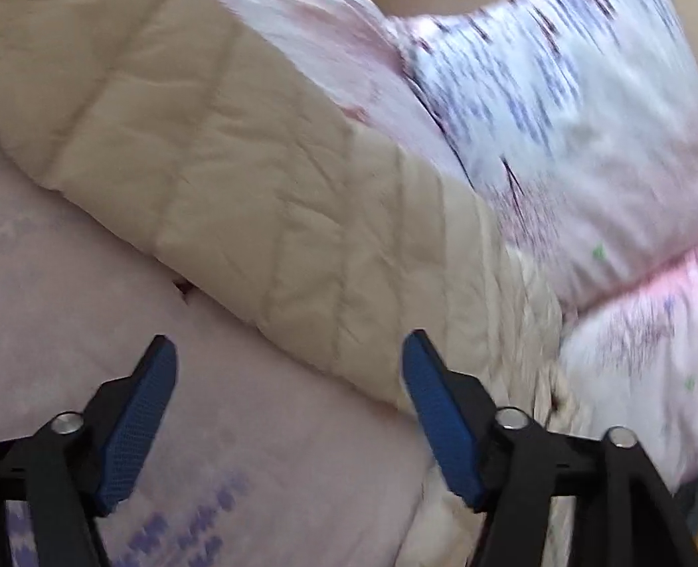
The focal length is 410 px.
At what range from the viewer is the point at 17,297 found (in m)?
0.092

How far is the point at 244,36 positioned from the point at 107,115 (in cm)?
9.8

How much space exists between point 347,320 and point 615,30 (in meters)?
0.424

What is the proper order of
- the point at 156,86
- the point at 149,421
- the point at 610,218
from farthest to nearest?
the point at 610,218 > the point at 156,86 > the point at 149,421

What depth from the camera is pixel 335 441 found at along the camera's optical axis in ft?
0.577

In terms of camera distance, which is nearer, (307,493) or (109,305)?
(109,305)

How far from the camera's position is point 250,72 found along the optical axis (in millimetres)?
180

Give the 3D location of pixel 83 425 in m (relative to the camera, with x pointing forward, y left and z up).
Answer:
(0.067, 0.052, -0.031)

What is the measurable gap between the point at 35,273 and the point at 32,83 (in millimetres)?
68

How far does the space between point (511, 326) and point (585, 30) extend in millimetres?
320

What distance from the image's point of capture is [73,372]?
103 mm

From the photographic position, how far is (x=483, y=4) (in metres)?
0.372

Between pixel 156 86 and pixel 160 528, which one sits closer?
pixel 160 528

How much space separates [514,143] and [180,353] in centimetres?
37.1

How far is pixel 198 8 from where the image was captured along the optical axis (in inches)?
6.16

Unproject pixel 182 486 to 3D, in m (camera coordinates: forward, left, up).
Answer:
(0.114, 0.051, -0.068)

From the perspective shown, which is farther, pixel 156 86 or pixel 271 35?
pixel 271 35

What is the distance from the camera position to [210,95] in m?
0.158

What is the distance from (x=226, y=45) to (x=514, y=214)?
1.115ft

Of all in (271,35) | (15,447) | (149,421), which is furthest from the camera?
(271,35)

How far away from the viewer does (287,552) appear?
137 millimetres

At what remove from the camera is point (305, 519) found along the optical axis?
149 mm

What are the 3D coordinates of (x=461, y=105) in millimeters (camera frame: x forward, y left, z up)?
(370, -118, 173)
